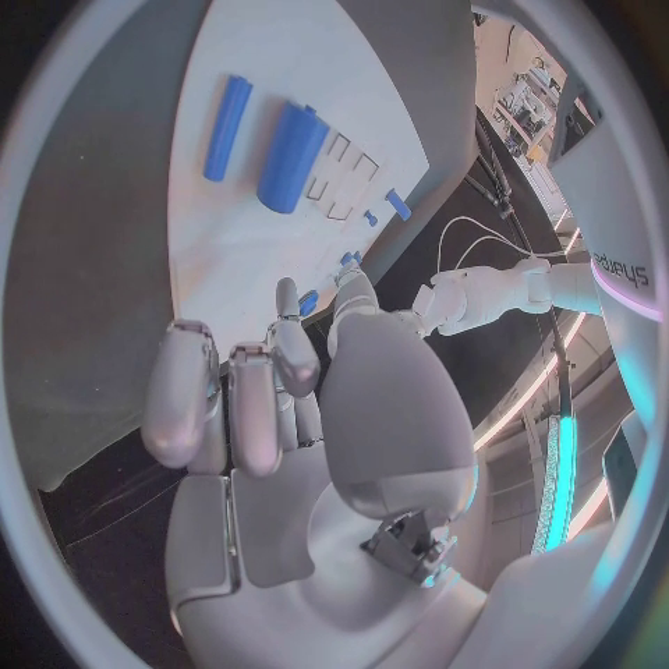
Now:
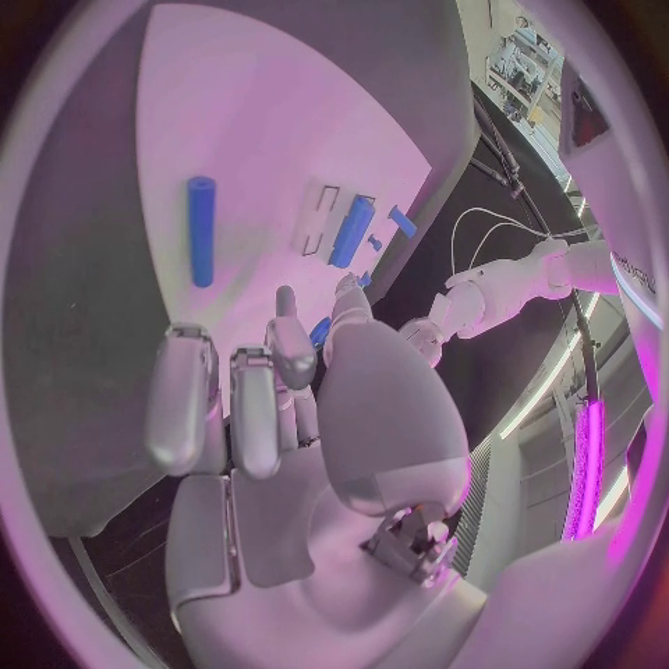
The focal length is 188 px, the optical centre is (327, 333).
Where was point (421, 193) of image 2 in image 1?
[418, 186]
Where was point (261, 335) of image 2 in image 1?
[251, 278]
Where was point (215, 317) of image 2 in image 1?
[212, 234]
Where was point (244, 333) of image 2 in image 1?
[236, 269]
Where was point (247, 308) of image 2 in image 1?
[244, 238]
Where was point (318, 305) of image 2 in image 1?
[309, 269]
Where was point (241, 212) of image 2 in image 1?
[262, 129]
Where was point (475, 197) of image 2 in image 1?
[468, 208]
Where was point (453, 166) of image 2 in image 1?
[450, 172]
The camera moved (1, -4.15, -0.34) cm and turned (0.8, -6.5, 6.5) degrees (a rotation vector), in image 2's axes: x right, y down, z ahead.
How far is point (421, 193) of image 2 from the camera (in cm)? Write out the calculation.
In image 1: (418, 186)
Lens distortion: too large to triangulate
Estimated depth ≈ 31.2 cm
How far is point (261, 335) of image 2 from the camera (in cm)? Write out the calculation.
In image 1: (251, 278)
Lens distortion: too large to triangulate
Estimated depth ≈ 21.8 cm
